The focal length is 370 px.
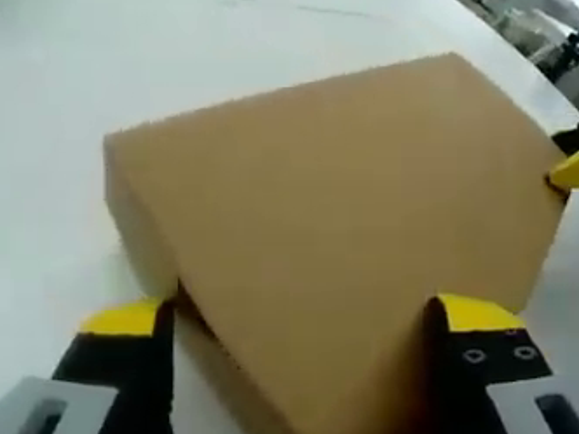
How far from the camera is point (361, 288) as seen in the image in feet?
0.38

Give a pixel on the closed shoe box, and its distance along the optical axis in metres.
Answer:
(333,222), 0.126 metres

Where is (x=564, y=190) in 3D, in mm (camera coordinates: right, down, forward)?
(194, -8, 209)

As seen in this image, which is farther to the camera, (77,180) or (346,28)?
(346,28)

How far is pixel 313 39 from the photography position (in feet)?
1.32

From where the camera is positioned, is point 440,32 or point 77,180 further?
point 440,32

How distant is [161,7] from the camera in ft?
1.15

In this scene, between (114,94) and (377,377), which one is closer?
(377,377)

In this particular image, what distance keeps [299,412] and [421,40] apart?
1.885 feet

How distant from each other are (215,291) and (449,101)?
19.1 cm

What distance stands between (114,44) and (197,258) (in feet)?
0.95

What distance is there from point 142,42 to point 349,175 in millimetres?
278

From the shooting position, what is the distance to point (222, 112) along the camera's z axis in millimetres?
138

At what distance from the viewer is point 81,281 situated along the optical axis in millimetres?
180

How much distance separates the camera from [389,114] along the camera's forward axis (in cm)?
17.5

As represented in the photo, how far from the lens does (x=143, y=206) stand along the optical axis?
108 millimetres

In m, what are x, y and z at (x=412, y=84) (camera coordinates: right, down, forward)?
(0.076, -0.080, 0.207)

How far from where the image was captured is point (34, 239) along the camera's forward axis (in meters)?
0.18
